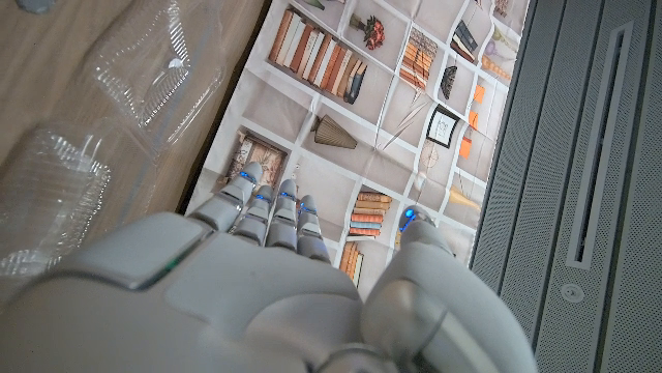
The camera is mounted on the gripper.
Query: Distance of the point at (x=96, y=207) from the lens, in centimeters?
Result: About 25.0 centimeters
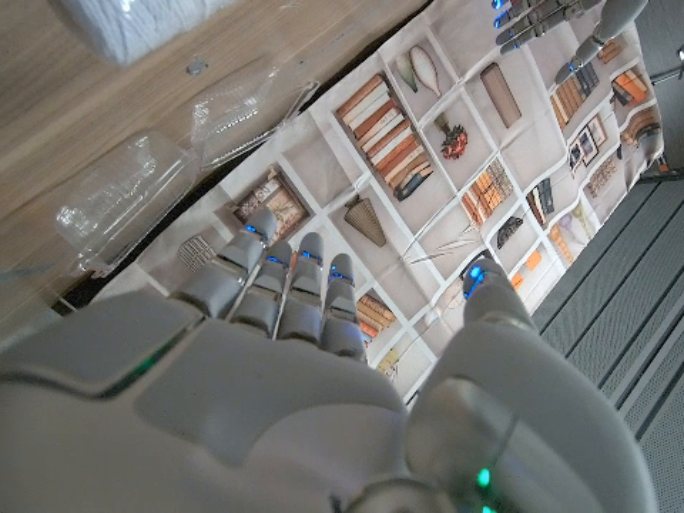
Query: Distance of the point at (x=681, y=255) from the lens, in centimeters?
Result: About 145.6 centimeters
